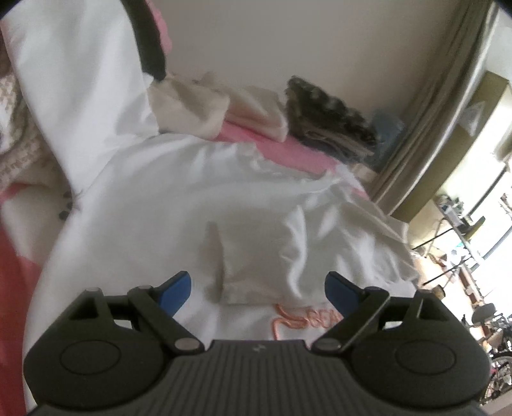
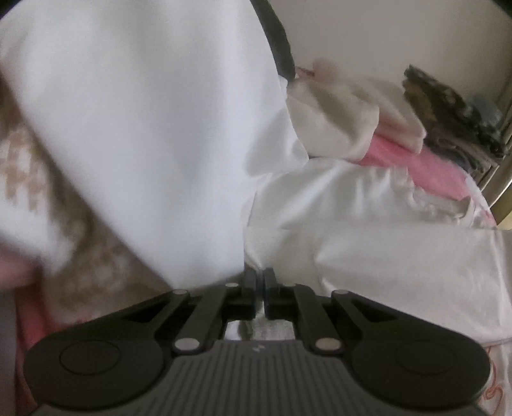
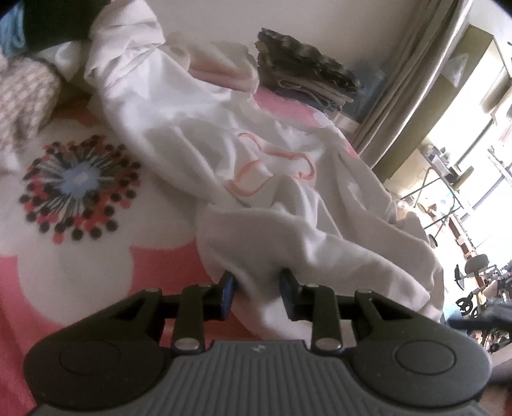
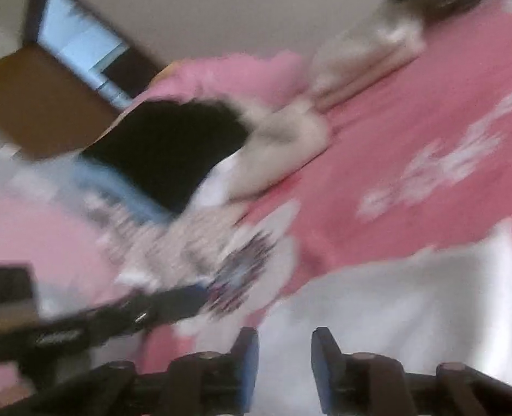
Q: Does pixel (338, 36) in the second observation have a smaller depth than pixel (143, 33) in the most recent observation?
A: yes
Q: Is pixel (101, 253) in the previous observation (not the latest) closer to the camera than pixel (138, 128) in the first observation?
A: yes
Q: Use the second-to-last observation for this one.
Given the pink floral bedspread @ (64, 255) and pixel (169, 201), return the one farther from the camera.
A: pixel (169, 201)
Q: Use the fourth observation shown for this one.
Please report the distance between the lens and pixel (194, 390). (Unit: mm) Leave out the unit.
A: 76
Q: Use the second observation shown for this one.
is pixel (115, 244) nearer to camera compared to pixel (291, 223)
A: yes
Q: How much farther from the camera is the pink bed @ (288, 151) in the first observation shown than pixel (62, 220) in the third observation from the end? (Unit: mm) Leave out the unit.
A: 436
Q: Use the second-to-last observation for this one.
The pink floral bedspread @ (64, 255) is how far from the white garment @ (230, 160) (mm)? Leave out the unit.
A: 164
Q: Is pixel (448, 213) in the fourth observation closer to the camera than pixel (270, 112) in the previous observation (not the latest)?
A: yes
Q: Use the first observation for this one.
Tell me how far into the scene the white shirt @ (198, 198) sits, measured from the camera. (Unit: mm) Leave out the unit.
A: 268
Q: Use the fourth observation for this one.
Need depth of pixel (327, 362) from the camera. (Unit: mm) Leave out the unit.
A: 97
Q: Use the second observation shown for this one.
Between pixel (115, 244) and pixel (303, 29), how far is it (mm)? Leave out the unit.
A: 1418
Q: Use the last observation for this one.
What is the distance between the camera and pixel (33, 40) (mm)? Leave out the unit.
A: 2518
